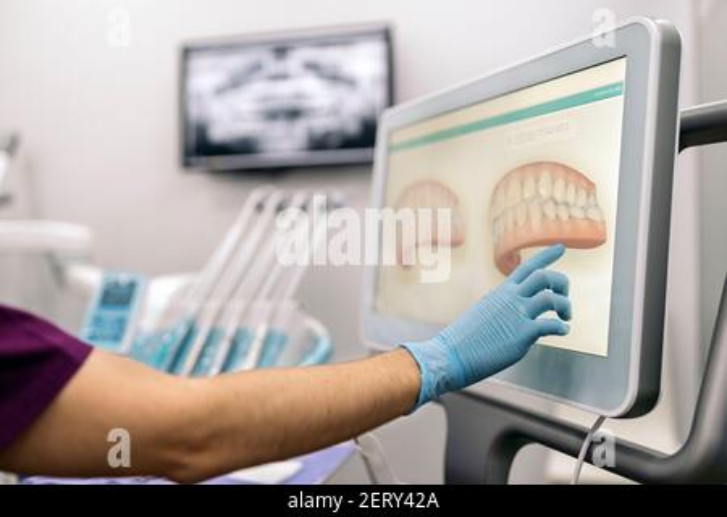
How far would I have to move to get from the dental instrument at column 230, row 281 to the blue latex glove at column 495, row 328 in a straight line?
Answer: approx 0.90 metres
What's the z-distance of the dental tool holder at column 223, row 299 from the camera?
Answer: Maybe 1.73 metres.
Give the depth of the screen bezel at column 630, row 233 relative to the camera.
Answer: Somewhere near 0.91 metres.
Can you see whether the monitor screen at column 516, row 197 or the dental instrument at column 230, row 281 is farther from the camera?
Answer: the dental instrument
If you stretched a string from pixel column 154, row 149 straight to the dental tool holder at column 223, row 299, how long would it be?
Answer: It comes to 0.61 metres.
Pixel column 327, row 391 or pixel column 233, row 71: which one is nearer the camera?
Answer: Looks like pixel column 327, row 391.
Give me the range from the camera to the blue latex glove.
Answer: I'd say 0.97 metres.
